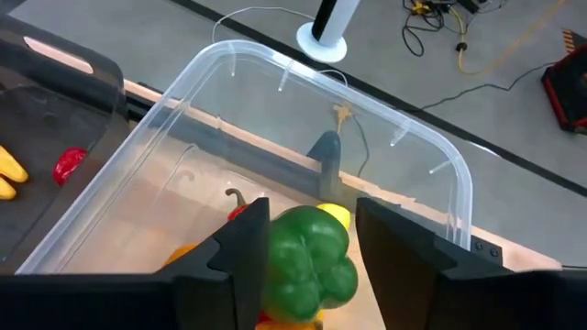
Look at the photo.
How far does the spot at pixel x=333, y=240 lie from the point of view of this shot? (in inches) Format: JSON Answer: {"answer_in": 7.5}
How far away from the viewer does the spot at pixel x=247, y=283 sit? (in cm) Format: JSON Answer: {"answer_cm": 7.2}
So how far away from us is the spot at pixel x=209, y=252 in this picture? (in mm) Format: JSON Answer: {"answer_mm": 67}
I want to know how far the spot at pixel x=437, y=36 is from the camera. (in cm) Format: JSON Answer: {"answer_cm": 201.9}
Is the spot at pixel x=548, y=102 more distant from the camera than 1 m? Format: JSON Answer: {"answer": true}
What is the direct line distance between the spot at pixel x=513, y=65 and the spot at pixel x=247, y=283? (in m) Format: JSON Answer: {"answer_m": 2.672}
